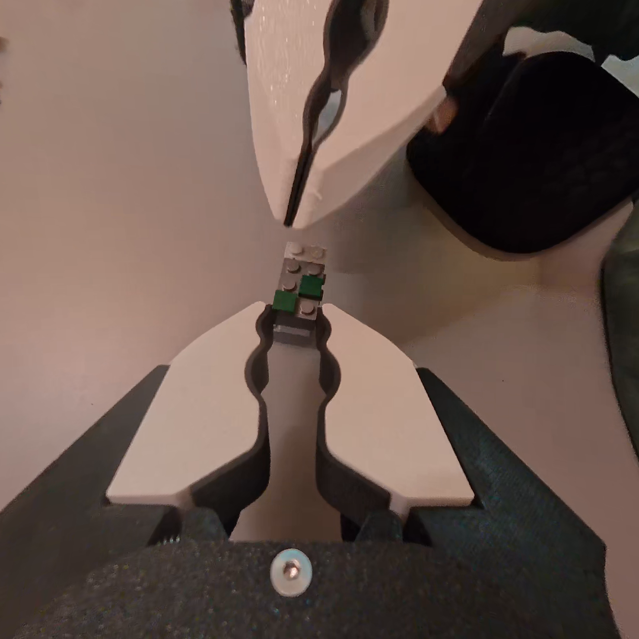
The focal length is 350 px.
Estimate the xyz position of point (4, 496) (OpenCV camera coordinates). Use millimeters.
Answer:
(-144, 81, 146)

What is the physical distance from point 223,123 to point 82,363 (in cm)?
18.4

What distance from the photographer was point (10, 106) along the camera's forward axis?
0.226 meters

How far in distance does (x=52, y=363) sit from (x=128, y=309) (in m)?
0.046

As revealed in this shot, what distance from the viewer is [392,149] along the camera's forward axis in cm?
10.6

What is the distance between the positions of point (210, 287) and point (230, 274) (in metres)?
0.014

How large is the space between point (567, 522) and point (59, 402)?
201 millimetres

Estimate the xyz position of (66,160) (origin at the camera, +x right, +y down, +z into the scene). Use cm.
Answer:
(-16.3, -10.1, 21.6)

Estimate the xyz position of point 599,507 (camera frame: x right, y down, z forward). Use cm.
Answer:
(14.0, 9.5, 18.2)

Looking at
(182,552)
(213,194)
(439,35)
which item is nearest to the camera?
(182,552)

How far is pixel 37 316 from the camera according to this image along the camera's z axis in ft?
0.584

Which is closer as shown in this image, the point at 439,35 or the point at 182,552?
the point at 182,552

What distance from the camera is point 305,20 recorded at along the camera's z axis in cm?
9.8

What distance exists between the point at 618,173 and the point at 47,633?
13.05 inches

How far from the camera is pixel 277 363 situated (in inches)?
7.38

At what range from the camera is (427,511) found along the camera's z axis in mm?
62

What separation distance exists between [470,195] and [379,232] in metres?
0.060

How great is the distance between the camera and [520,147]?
0.242m

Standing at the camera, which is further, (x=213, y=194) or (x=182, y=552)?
(x=213, y=194)

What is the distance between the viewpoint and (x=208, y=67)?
0.860 feet

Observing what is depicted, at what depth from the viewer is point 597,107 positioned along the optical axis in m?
0.265

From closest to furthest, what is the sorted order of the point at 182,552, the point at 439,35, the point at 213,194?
the point at 182,552, the point at 439,35, the point at 213,194
